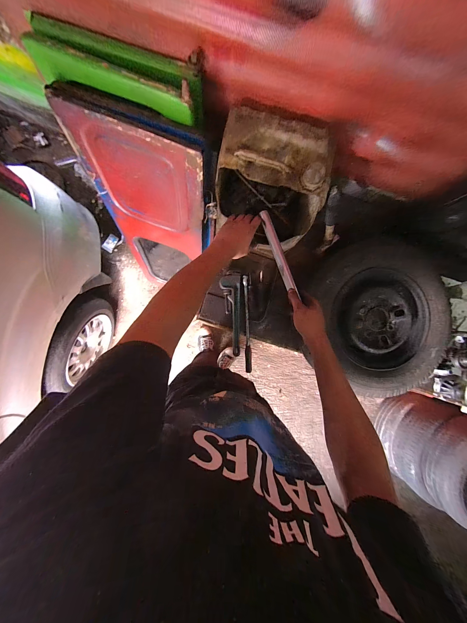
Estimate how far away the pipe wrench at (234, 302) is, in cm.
80.6
